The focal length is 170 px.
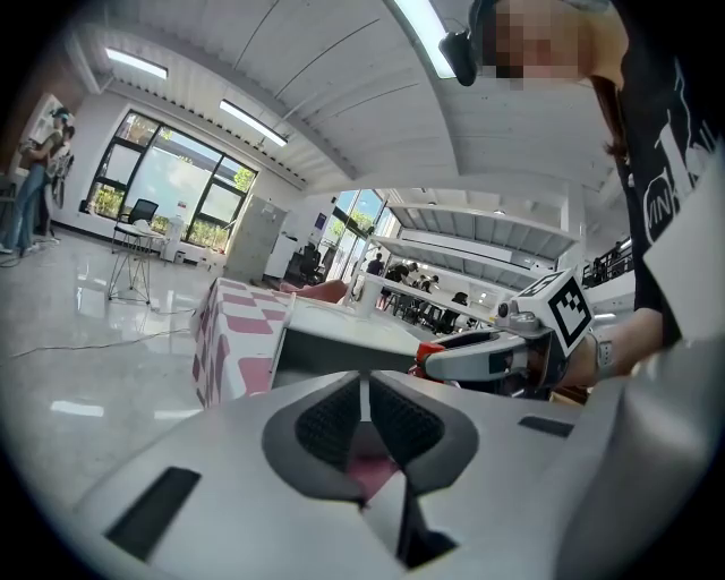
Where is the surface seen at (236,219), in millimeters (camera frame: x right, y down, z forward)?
(-2996, -1667, 3365)

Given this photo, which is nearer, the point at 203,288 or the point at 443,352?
the point at 443,352

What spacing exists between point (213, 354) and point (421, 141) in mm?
2741

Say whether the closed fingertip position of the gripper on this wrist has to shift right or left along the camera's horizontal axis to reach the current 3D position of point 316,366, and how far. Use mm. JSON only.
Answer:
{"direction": "left", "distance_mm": 71}

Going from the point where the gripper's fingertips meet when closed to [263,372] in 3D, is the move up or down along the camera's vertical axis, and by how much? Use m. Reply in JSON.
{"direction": "down", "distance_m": 0.052}

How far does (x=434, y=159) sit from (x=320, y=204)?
11.703 feet

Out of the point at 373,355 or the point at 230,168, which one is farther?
the point at 230,168

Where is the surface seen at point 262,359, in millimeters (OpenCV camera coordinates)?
(-140, 99, 210)

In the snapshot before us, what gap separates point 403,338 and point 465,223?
175.2 centimetres

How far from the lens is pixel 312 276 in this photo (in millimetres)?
4745

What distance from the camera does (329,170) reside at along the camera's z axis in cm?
321.7

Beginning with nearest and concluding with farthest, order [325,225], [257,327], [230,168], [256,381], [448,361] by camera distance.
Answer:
[448,361], [256,381], [257,327], [230,168], [325,225]

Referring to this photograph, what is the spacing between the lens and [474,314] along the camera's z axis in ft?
3.91

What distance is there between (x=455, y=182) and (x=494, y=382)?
2659mm

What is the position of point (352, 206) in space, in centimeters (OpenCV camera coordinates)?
(-31.5, -273.6, 534.0)

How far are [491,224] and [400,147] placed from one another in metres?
1.70

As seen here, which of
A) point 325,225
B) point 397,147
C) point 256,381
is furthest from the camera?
point 325,225

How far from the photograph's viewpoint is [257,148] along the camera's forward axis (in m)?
2.82

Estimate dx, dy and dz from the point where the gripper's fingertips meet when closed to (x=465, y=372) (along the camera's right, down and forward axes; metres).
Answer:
(0.085, 0.022, 0.024)

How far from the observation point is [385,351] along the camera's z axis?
0.819ft

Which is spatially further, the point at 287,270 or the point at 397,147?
the point at 287,270

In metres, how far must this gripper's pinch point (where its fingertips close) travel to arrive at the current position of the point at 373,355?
0.14

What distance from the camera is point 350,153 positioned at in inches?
97.20

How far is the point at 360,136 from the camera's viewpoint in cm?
200.5

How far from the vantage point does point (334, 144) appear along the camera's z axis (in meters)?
2.32

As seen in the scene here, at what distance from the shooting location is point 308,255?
439.4 centimetres

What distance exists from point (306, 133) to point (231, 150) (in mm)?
2166
